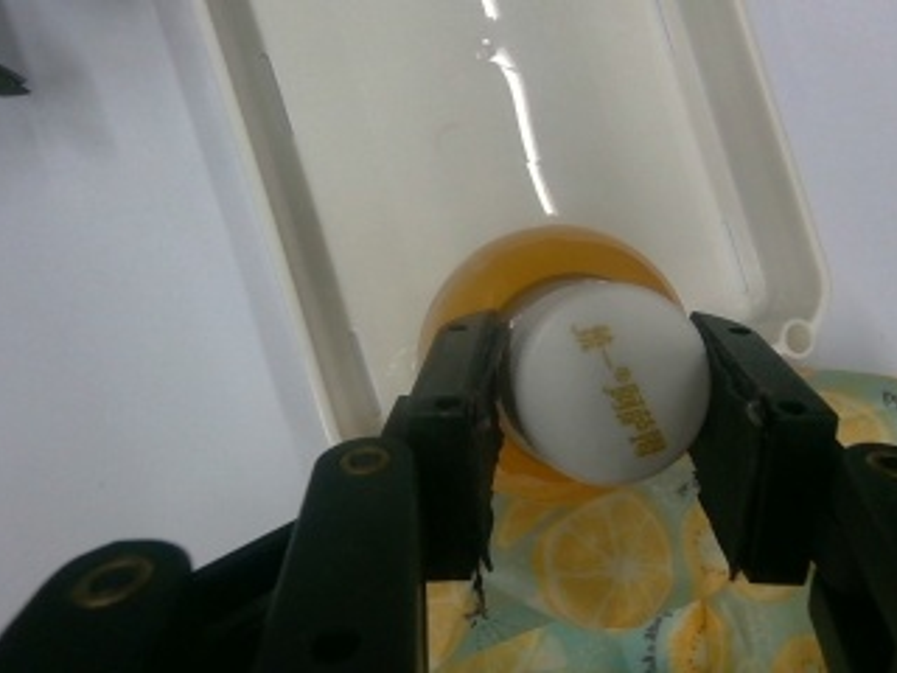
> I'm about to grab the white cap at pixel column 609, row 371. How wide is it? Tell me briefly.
Somewhere near 3.0 cm.
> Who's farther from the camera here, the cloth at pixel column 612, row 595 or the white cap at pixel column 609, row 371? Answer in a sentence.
The cloth is further.
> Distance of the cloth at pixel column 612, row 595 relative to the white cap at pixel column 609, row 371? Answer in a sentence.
That's roughly 11.3 cm.
